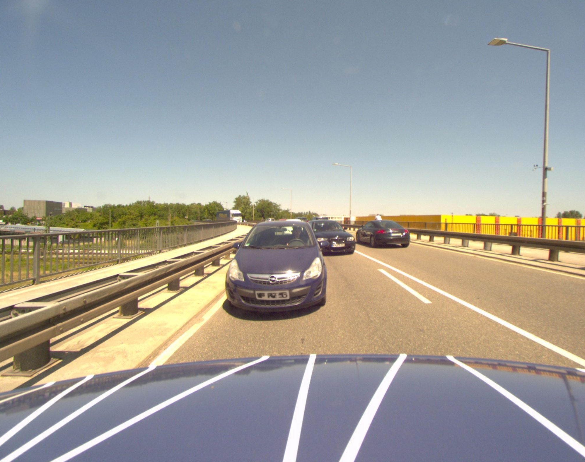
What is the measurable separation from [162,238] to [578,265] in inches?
542

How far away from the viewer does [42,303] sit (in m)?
5.08

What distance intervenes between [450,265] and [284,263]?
6568 millimetres

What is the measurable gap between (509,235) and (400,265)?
7427 millimetres

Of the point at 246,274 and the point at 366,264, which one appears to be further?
the point at 366,264

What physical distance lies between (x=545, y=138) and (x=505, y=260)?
20.8 feet

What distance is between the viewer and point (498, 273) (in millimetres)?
7121

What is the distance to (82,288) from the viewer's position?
6092mm

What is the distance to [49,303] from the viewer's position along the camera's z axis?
5.07 meters

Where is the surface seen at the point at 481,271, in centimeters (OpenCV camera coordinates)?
(547, 118, 729)

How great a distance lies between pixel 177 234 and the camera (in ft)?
39.0

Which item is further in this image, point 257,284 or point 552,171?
point 552,171

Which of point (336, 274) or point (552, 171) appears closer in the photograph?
point (336, 274)

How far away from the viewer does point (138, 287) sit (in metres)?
3.90

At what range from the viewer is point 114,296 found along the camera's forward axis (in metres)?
3.99

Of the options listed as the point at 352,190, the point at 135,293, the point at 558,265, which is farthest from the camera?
the point at 352,190

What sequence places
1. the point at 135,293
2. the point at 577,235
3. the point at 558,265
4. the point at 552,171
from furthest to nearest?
the point at 552,171, the point at 577,235, the point at 558,265, the point at 135,293

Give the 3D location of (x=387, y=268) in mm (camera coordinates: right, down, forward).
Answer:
(3059, 1185, 8261)

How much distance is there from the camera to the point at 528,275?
22.2ft

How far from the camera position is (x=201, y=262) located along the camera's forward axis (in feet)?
19.5

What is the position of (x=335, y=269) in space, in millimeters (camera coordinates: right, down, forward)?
(1397, 1221, 8399)

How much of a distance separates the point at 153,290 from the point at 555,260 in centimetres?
1172

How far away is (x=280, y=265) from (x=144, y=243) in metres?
6.71
